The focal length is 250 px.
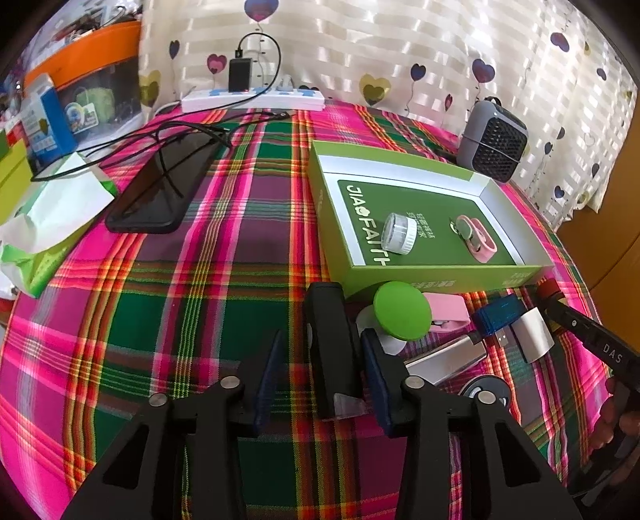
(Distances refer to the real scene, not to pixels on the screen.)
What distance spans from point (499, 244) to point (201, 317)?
286 millimetres

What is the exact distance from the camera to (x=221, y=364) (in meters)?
0.11

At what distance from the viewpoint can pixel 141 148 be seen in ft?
0.74

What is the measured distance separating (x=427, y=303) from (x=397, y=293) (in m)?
0.02

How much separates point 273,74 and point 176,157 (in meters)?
0.33

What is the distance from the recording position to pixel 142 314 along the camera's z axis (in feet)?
0.39

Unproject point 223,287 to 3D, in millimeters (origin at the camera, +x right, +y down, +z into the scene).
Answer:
(-57, 9, 139)

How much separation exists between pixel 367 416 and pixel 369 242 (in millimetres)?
118

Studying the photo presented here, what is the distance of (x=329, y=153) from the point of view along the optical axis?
21.1 centimetres

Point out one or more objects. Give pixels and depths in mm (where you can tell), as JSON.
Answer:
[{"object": "pale heart-print curtain", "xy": [400, 52]}, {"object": "black block", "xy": [329, 340], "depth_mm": 107}]

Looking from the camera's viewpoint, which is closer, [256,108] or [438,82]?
[256,108]

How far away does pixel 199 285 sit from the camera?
0.14 m

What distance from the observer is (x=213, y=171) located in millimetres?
208

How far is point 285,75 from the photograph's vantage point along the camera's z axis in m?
0.36

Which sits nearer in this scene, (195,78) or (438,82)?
(195,78)

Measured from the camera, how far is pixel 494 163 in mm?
284

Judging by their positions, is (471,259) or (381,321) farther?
(471,259)

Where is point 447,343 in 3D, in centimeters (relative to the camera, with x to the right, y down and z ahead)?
(7.8, 4.4, 13.2)
